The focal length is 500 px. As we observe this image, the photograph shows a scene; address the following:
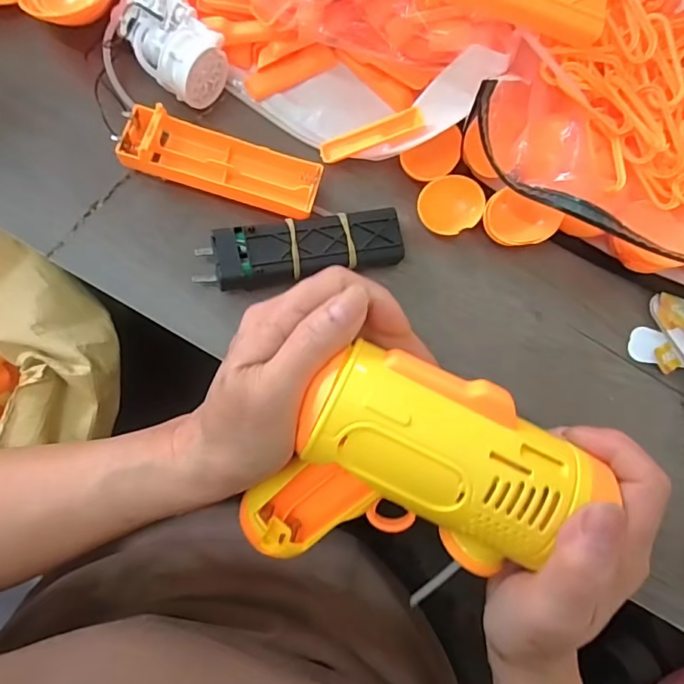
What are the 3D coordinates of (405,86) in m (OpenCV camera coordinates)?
(0.040, -0.159, 0.318)

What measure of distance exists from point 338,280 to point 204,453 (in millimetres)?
91

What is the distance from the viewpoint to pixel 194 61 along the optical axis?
0.28m

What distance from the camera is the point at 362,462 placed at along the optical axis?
0.655 feet

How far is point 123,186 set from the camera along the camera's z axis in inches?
11.76

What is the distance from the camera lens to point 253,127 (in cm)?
31.7

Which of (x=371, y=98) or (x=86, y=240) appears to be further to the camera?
(x=371, y=98)

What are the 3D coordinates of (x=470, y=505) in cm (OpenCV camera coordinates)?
(5.2, 6.6, 19.7)

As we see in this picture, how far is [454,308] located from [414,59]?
15.2cm

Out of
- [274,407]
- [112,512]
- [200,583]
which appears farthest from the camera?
[200,583]

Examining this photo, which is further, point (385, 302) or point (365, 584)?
point (365, 584)

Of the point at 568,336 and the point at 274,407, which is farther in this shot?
the point at 568,336

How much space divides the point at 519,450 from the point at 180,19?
290mm

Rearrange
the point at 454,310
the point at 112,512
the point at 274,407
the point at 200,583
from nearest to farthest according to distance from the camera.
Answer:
the point at 274,407
the point at 112,512
the point at 200,583
the point at 454,310

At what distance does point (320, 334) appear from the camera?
0.645 ft

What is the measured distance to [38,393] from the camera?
0.30 metres

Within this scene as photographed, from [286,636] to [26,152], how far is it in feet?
1.01

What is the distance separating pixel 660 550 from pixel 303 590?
0.23 m

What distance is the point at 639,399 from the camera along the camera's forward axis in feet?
1.04

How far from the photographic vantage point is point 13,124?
294mm

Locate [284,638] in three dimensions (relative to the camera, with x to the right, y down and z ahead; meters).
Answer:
(-0.030, 0.156, 0.257)

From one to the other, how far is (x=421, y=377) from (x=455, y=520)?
6.1cm

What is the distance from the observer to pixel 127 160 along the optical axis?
28.3 cm
